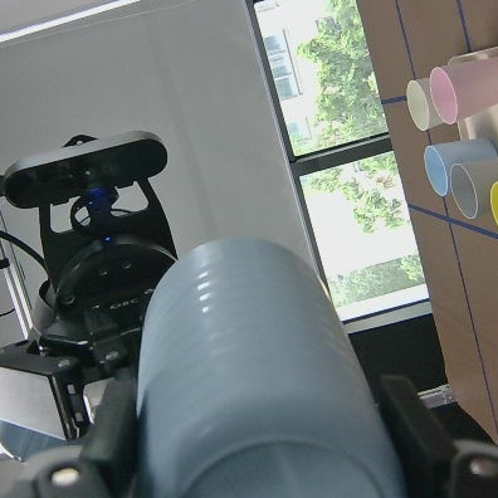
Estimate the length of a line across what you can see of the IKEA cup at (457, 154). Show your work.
Real size ≈ 9.8 cm
Opposite edges: (427, 177), (480, 137)
Size in the image = √((480 − 427)² + (177 − 137)²) = 66 px
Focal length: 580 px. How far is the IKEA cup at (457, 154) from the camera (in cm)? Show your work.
Distance from the camera = focal length × real size ÷ size in the image = 580 × 9.8 ÷ 66 = 86.1 cm
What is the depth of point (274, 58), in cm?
233.4
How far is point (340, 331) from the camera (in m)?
0.147
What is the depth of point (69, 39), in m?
2.169
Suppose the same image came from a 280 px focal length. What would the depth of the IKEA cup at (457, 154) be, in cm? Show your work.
Distance from the camera = focal length × real size ÷ size in the image = 280 × 9.8 ÷ 66 = 41.6 cm
